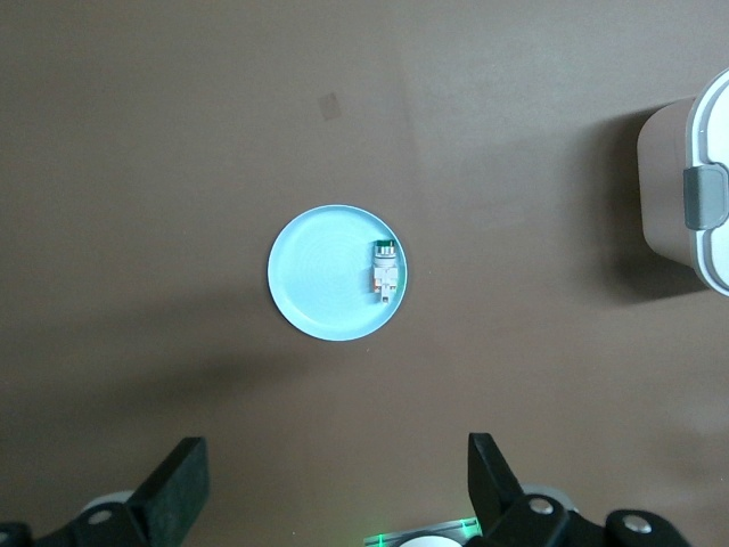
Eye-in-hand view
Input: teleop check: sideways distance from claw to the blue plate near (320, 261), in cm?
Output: 5.5 cm left.
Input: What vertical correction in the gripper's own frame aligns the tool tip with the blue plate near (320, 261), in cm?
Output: The gripper should go 4.7 cm up.
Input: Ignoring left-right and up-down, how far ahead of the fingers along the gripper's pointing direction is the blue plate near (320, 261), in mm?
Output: Around 441 mm forward.
